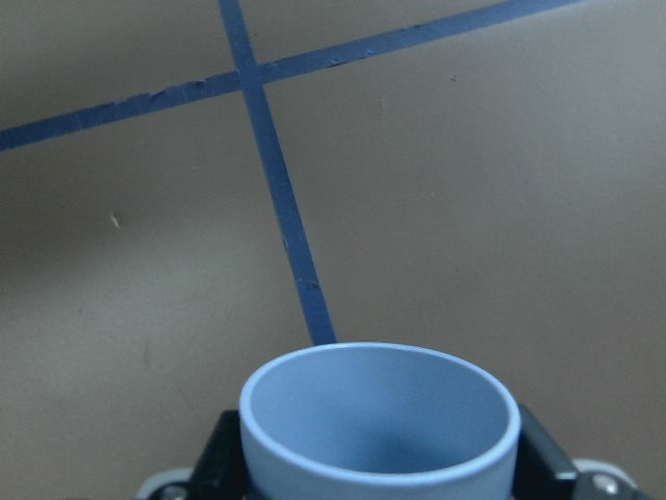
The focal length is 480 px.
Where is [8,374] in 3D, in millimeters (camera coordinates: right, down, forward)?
(-142, 53, 209)

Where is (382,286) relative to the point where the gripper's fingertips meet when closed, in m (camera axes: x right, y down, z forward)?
(0.009, -0.042, 0.055)

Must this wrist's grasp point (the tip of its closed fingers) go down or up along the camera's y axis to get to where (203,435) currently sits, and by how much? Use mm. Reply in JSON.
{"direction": "down", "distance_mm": 20}

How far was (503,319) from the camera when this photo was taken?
8.37 inches

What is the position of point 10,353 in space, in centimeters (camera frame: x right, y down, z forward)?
(-14.2, 4.5, 21.1)

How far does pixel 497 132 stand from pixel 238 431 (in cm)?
17.4

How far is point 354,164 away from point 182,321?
105 millimetres

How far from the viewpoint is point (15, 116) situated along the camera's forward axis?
0.753 ft

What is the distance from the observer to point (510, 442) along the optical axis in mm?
131

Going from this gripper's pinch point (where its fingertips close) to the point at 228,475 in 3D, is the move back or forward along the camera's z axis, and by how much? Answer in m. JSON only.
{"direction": "back", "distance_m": 0.039}

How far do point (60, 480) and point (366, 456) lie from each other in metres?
0.137

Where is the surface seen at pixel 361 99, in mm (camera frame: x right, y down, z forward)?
(13, -72, 230)

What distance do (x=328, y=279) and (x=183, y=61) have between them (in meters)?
0.127

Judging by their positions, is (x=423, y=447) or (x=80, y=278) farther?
(x=80, y=278)

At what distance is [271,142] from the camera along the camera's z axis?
22.7 cm

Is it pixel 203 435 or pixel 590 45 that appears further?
pixel 590 45

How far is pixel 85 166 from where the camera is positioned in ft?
0.739

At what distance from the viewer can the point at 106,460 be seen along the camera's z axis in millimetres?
203

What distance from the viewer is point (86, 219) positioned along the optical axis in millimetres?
221

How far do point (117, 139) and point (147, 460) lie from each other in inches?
5.71

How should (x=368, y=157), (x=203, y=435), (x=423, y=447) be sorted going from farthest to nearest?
(x=368, y=157) → (x=203, y=435) → (x=423, y=447)

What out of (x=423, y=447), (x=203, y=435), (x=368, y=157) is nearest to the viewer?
(x=423, y=447)

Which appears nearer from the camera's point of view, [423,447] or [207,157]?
[423,447]

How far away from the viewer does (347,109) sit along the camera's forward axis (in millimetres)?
229

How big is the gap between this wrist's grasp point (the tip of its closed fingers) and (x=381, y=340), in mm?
55

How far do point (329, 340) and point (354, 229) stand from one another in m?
0.051

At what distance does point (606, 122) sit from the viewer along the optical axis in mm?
228
